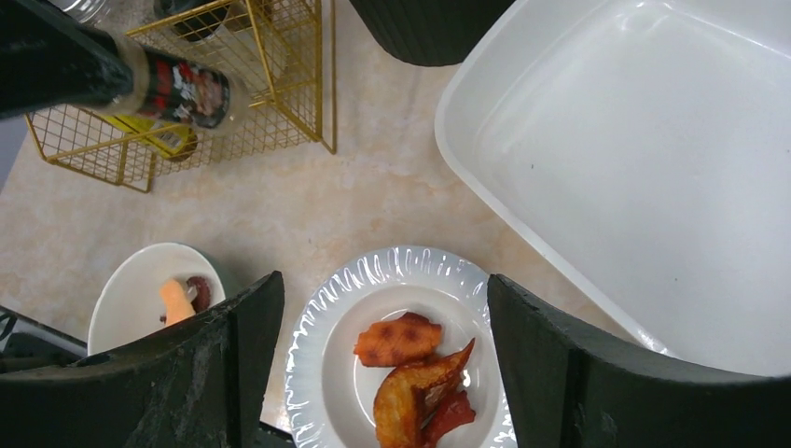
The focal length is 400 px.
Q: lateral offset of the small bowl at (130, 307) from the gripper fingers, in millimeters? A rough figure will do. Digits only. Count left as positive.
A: +260
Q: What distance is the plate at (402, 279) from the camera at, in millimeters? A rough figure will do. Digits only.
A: 336
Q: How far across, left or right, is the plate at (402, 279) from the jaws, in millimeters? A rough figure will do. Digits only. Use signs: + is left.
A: -10
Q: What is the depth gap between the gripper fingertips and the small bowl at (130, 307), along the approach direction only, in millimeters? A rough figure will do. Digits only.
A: 115
